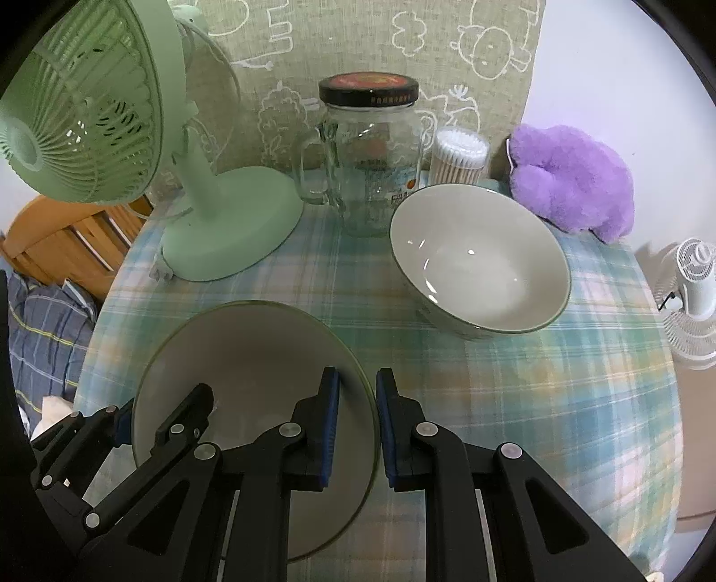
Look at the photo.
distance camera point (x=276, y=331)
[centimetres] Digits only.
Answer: 13.9
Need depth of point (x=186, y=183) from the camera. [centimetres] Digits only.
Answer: 21.2
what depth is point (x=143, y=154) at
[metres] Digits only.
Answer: 0.105
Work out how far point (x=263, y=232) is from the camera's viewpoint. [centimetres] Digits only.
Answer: 24.4
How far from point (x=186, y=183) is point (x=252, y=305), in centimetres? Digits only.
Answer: 18.0
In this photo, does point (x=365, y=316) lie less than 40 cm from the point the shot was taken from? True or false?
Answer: true
